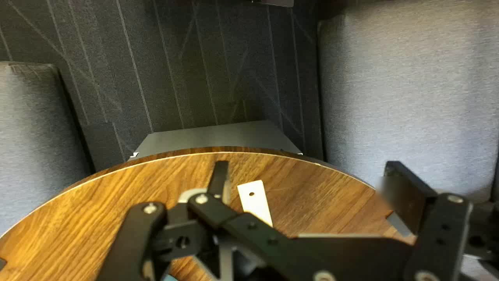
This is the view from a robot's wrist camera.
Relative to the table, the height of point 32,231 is 0.0 centimetres.
